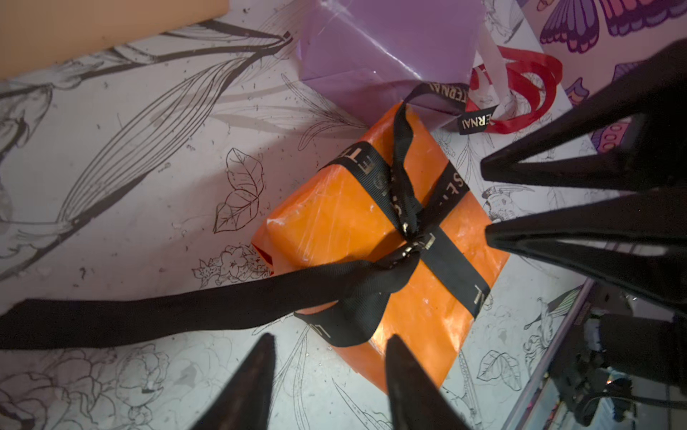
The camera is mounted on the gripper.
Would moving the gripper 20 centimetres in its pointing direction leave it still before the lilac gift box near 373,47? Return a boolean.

false

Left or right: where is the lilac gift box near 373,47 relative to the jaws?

right

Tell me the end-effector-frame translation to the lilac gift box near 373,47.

right: 3.1 centimetres, up: 10.9 centimetres, forward: 14.6 centimetres

